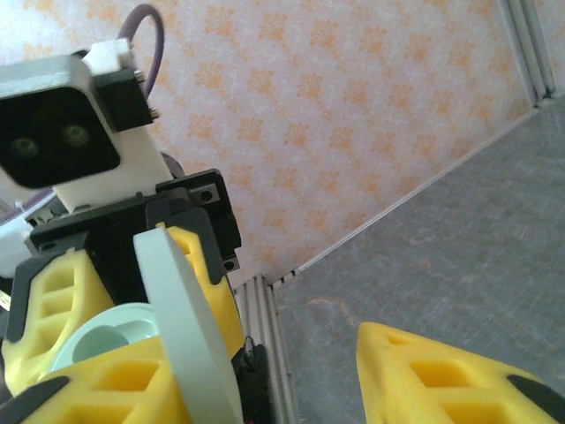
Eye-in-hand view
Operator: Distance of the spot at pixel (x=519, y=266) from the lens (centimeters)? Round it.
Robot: 45
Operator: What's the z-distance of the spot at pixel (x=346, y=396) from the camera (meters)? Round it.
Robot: 0.45
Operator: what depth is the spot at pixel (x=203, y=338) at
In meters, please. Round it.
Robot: 0.06
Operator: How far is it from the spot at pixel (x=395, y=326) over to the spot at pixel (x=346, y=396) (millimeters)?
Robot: 116
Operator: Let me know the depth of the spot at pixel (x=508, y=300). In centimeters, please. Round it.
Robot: 42
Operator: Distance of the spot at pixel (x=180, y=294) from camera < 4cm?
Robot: no
